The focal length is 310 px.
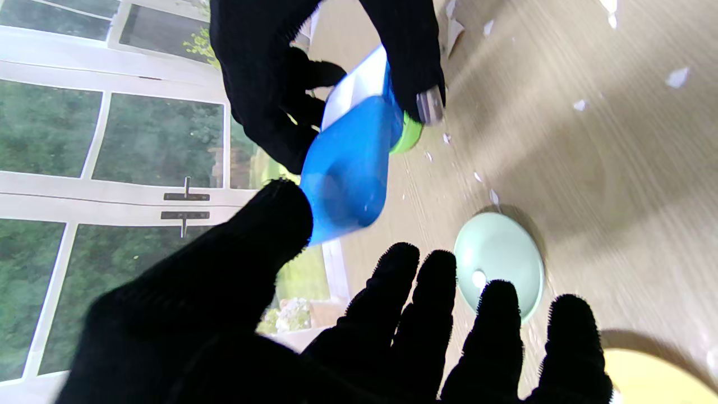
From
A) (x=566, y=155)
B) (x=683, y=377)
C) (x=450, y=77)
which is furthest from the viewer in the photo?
(x=450, y=77)

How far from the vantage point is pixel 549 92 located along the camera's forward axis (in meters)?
0.23

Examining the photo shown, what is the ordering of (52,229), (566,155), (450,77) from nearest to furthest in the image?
(566,155)
(450,77)
(52,229)

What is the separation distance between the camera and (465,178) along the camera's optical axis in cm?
30.2

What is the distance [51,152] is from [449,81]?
70.2 centimetres

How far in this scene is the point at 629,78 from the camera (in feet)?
0.63

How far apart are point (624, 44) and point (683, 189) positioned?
0.10 metres

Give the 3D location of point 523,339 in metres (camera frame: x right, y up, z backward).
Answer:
(0.127, -0.110, -0.247)

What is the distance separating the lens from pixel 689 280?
16.6cm

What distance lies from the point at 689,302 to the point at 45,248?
75.8 cm

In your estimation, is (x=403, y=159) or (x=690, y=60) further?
(x=403, y=159)

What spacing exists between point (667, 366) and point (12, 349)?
706 mm

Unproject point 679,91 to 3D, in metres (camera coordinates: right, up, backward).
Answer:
(0.180, 0.064, -0.172)

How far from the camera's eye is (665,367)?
17.2cm

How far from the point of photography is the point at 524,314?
24.5cm

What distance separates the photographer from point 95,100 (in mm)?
622

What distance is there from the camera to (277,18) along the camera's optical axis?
0.382 ft

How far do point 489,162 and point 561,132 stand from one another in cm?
6.3

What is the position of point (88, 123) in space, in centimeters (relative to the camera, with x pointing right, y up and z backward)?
(-54.9, 15.9, -59.7)

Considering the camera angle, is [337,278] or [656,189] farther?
[337,278]

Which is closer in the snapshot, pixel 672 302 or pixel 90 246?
pixel 672 302

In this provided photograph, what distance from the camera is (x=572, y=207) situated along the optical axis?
21.9 centimetres
